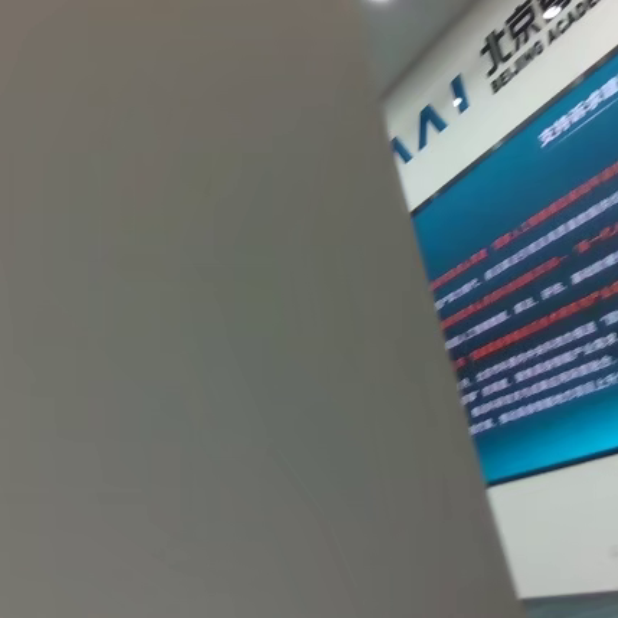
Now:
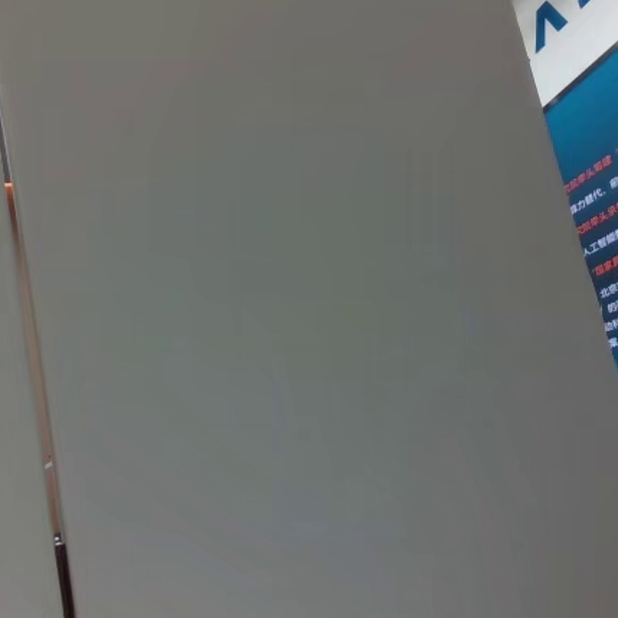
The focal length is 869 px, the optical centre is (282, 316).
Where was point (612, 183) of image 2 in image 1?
[488, 275]
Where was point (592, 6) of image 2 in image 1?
[470, 112]
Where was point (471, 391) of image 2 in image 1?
[339, 469]
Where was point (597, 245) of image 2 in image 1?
[473, 331]
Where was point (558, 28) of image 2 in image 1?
[439, 129]
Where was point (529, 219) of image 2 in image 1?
[397, 307]
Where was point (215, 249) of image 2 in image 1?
[92, 323]
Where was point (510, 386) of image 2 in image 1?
[376, 465]
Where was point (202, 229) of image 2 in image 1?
[80, 303]
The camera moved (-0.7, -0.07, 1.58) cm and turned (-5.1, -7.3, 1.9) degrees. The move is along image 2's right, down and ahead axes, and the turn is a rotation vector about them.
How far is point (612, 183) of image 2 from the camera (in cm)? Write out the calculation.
Same point in image 1: (488, 275)
Lens distortion: small
With the camera's turn undone = (488, 275) rotated by (5.1, 7.3, -1.9) degrees = (609, 185)
Disparity in x = 609 − 612 = -3 px, too small to triangulate
Depth by eye ≈ 654.6 cm
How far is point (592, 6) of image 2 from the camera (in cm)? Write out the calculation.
Same point in image 1: (470, 112)
Lens distortion: small
With the camera's turn undone = (470, 112) rotated by (5.1, 7.3, -1.9) degrees = (588, 11)
Disparity in y = 11 − 6 = 5 px, too small to triangulate
Depth by eye ≈ 637.2 cm
